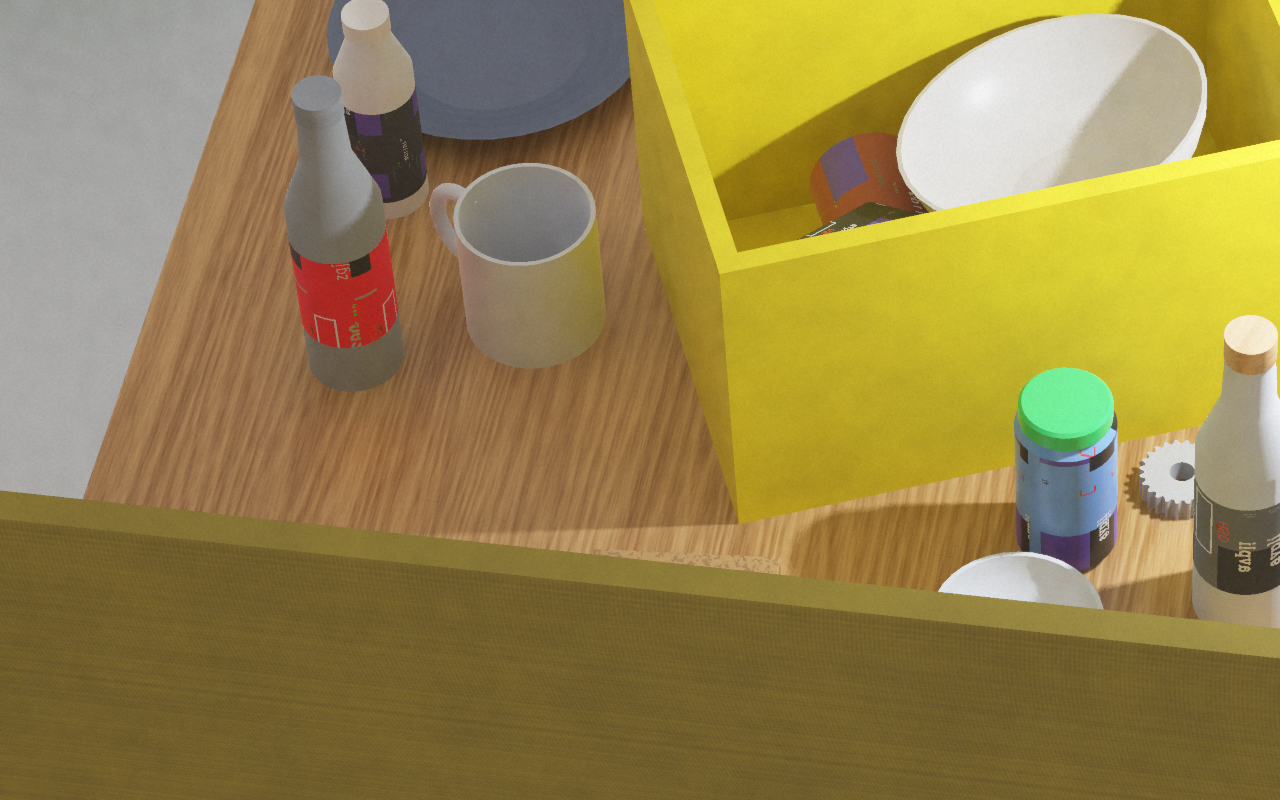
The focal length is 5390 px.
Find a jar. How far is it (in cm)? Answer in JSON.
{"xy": [1066, 467], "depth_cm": 313.4}
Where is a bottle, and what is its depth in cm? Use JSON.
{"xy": [1240, 485], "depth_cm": 306.8}
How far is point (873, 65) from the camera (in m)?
3.348
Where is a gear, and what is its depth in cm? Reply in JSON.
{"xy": [1165, 480], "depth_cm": 323.5}
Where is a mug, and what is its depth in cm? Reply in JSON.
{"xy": [526, 262], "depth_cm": 328.2}
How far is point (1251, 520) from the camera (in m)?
3.090
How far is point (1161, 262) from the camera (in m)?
3.167
